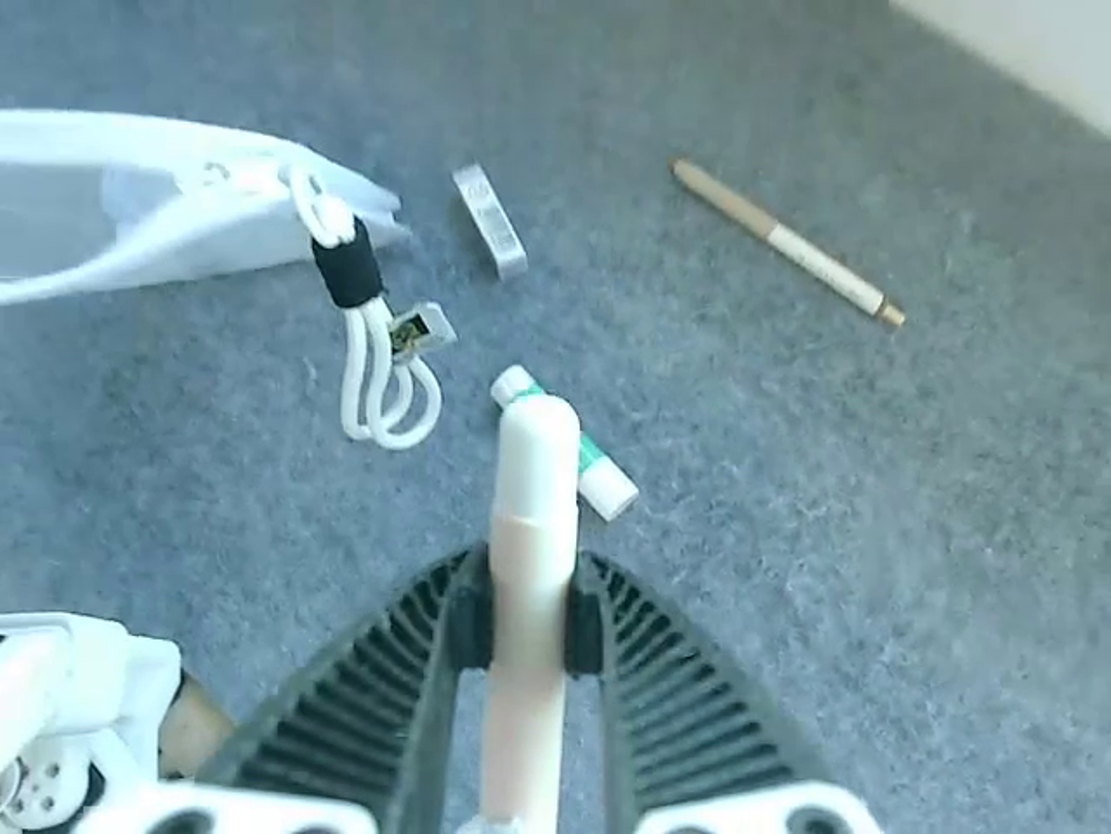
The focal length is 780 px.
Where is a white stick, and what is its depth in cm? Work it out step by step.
Pixel: (533, 525)
Endpoints: (495, 611), (565, 616)
Apparent size = sqrt((565 - 495)^2 + (616 - 611)^2) = 70 px
Actual size: about 1.1 cm
Distance from the camera = focal length * actual size / apparent size = 780 * 1.1 / 70 = 12.3 cm
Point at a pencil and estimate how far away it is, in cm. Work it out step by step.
Pixel: (700, 183)
Endpoints: (670, 160), (903, 322)
Apparent size = sqrt((903 - 670)^2 + (322 - 160)^2) = 284 px
Actual size: about 14.5 cm
Distance from the camera = focal length * actual size / apparent size = 780 * 14.5 / 284 = 39.8 cm
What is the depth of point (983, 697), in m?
0.32
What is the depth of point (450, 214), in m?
0.41
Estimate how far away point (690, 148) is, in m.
0.42
